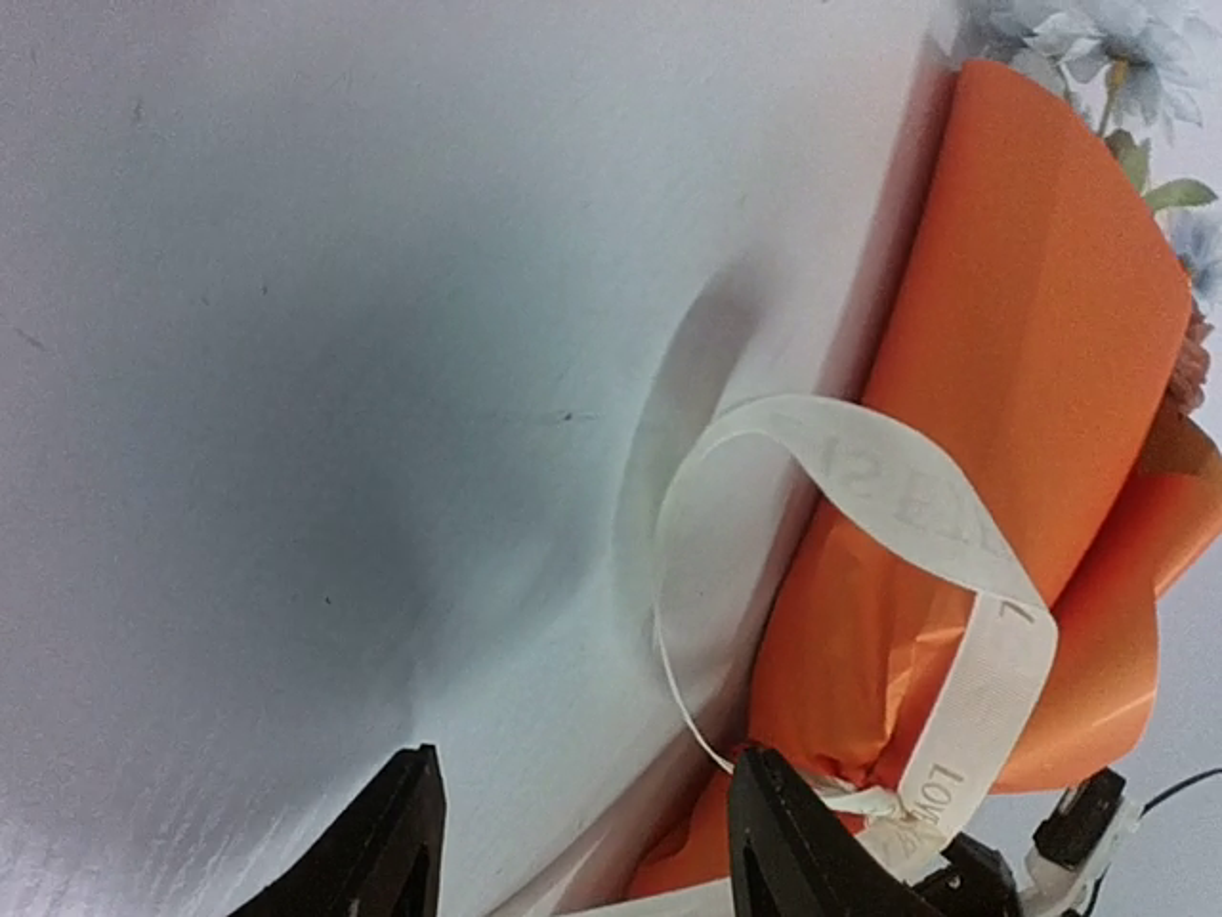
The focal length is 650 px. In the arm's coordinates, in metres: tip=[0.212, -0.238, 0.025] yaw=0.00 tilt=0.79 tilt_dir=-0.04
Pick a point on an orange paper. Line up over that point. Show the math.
Orange paper: at (1033, 335)
Spot straight below the gripper: (491, 688)
Error right in the image ≈ 0.120 m
Error up in the image ≈ 0.054 m
Image right, in the arm's axes = (cos(yaw), sin(yaw)) = (cos(0.00), sin(0.00)) = (1.000, 0.000)
Image up, in the arm's axes = (-sin(yaw), cos(yaw)) = (0.000, 1.000)
Move = error right * image right + error up * image up = 0.120 * (1.000, 0.000) + 0.054 * (0.000, 1.000) = (0.120, 0.054) m
Goal = tip + move = (0.212, -0.238) + (0.120, 0.054) = (0.332, -0.184) m
Length of the move = sqrt(0.120^2 + 0.054^2) = 0.132 m
Already lined up (within 0.02 m)? 0.132 >= 0.02, so no
